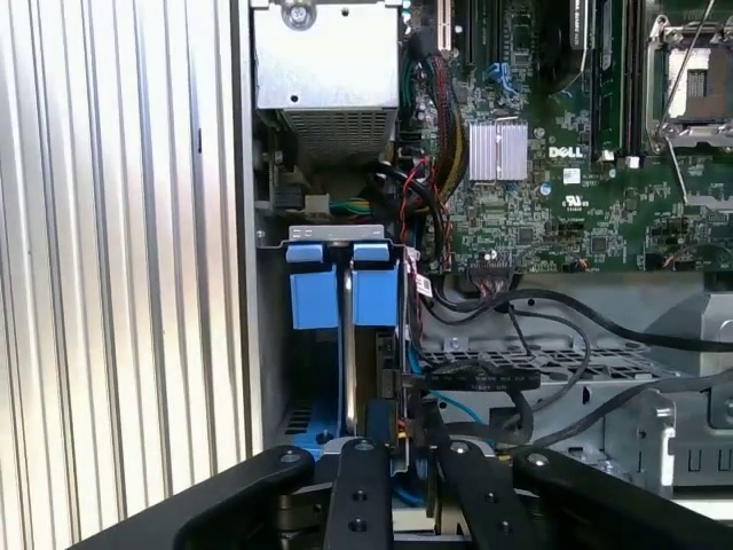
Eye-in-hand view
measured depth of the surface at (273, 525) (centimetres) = 9.6
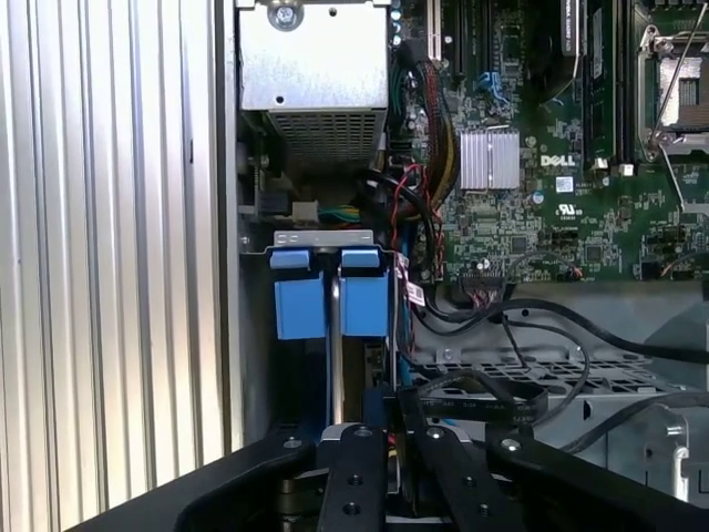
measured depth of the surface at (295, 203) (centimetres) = 24.4
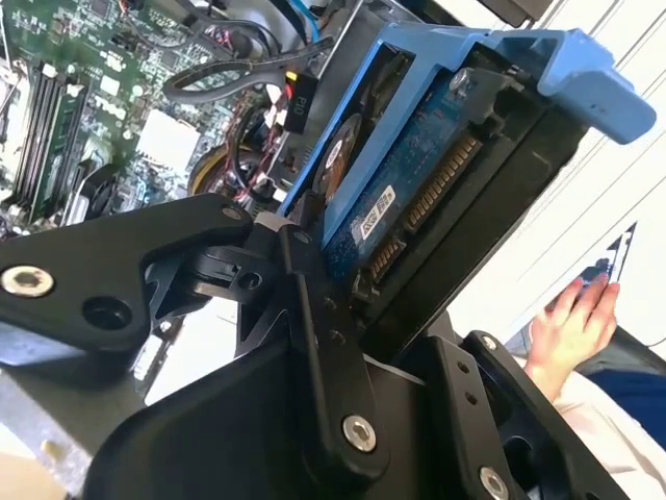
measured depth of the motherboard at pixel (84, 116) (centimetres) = 36.2
